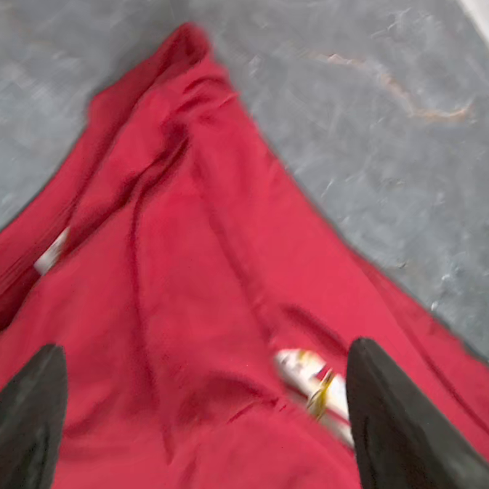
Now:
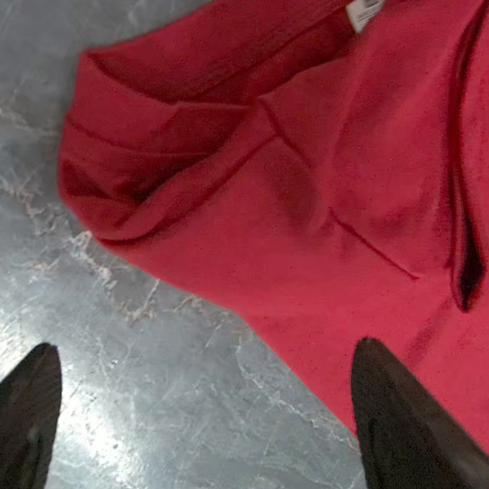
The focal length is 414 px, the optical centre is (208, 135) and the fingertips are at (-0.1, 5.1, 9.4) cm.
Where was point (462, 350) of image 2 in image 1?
[231, 466]
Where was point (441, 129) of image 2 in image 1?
[130, 324]
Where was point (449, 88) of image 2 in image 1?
[128, 293]
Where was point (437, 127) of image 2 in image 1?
[121, 329]
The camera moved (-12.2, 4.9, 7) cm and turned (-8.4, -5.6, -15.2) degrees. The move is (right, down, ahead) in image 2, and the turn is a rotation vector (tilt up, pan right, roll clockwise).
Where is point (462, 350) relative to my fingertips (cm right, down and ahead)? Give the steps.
Match in image 1: (231, 466)
Lens distortion: small
With the camera's turn undone = (231, 466) rotated by (8.4, 5.6, 15.2) degrees = (195, 377)
Shift in x = 195 − 462 = -267 px
Pixels from centre = 195 − 208 = -13 px
Depth = (focal length × move right − pixels from centre × move ahead) ÷ shift = (414 × (-12.2) − (-13) × 7) ÷ (-267) = (-5050.8 − (-91)) ÷ (-267) = -4959.8 ÷ (-267) = 18.6 cm
Right of the camera ≈ 11.4 cm
Down from the camera ≈ 9.1 cm
Offset = (right, down, depth) − fingertips = (11.4, 9.1, 18.6) − (-0.1, 5.1, 9.4) = (11.5, 4.0, 9.2) cm
If I closed now, would that point be between the fingertips? no
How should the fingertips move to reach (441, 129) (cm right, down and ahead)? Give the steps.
Match in image 1: (130, 324)
Lens distortion: small
With the camera's turn undone = (130, 324) rotated by (8.4, 5.6, 15.2) degrees = (138, 233)
Shift in x = 138 − 441 = -303 px
Pixels from centre = 138 − 208 = -70 px
Depth = (focal length × move right − pixels from centre × move ahead) ÷ shift = (414 × (-12.2) − (-70) × 7) ÷ (-303) = (-5050.8 − (-490)) ÷ (-303) = -4560.8 ÷ (-303) = 15.1 cm
Right of the camera = (x − centre x) × depth ÷ focal length = (441 − 208) × 15.1 ÷ 414 = 8.5 cm
Down from the camera = (y − centre y) × depth ÷ focal length = (129 − 135) × 15.1 ÷ 414 = -0.2 cm
Offset = (right, down, depth) − fingertips = (8.5, -0.2, 15.1) − (-0.1, 5.1, 9.4) = (8.6, -5.3, 5.7) cm
If I closed now, would that point be between the fingertips? no
